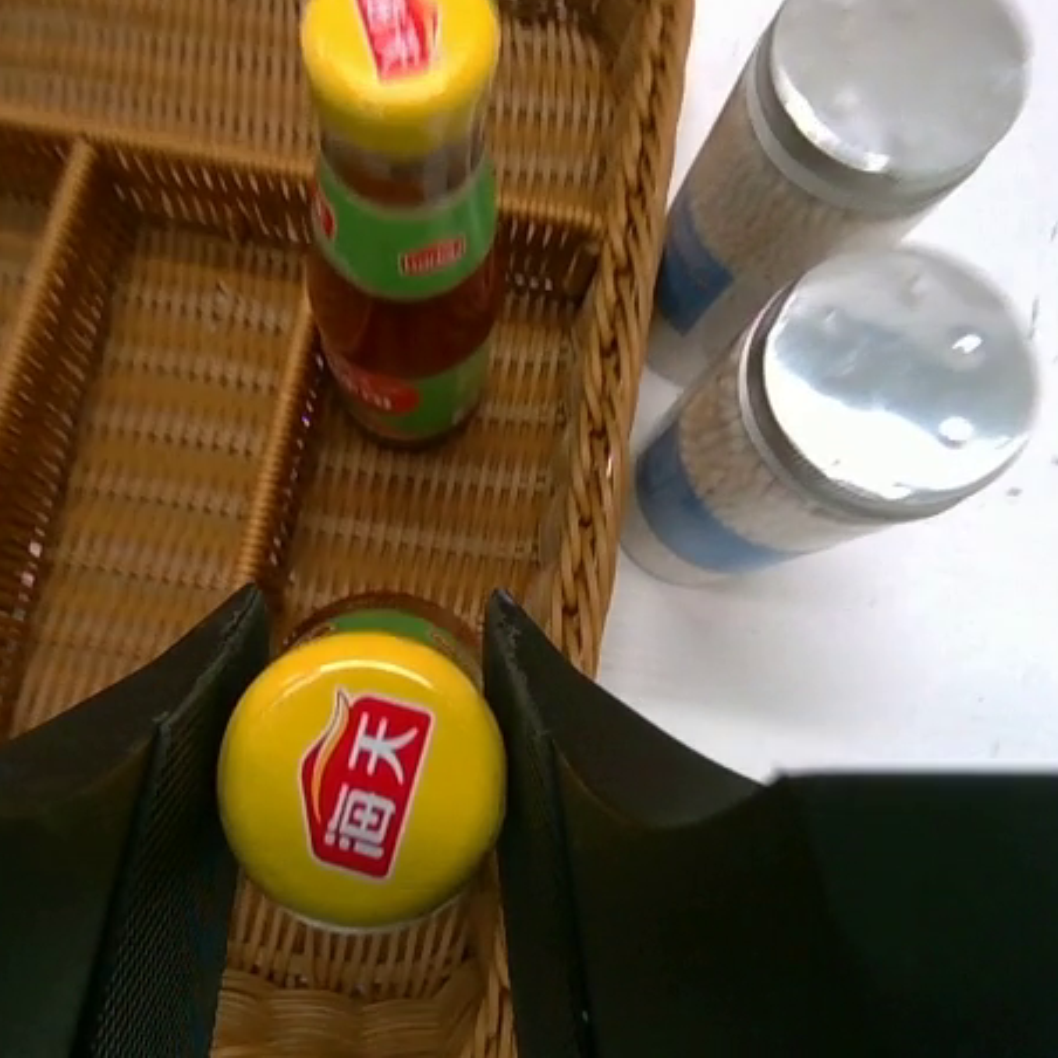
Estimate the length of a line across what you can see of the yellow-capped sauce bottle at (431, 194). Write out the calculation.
Physical size ≈ 3.7 cm
Opposite edges: (314, 196), (495, 193)
Apparent size = √((495 - 314)² + (196 - 193)²) = 181 px
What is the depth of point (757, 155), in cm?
21.5
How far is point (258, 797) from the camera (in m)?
0.10
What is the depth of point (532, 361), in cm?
33.8
